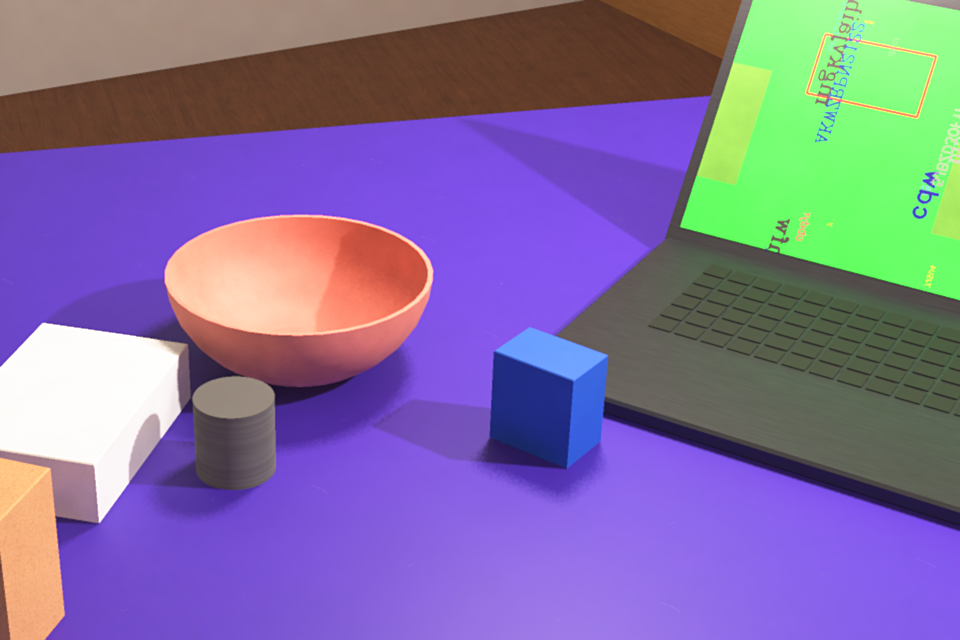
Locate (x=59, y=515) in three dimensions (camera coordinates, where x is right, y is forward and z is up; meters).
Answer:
(-0.234, 0.941, -0.109)

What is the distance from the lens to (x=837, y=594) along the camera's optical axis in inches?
35.72

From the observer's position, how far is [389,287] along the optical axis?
113.7cm

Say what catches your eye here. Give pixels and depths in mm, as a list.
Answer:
- bowl [299, 296]: 1154 mm
- box [89, 410]: 967 mm

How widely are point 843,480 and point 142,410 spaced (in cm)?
41.2

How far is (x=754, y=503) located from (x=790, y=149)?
1.168ft

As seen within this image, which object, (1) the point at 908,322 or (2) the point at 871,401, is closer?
(2) the point at 871,401

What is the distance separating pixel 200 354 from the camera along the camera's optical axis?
1.108 m

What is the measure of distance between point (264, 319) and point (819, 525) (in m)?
0.400

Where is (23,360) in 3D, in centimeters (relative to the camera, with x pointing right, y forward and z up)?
(-27.4, 101.4, -2.4)

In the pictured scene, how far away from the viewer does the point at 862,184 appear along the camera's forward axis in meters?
1.217

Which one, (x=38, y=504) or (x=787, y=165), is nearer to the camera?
(x=38, y=504)

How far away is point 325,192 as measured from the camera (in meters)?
1.344

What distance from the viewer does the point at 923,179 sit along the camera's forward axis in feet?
3.939

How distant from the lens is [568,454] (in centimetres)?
100.0

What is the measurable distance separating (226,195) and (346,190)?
95 mm

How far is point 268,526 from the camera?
942mm

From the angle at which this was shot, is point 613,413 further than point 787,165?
No
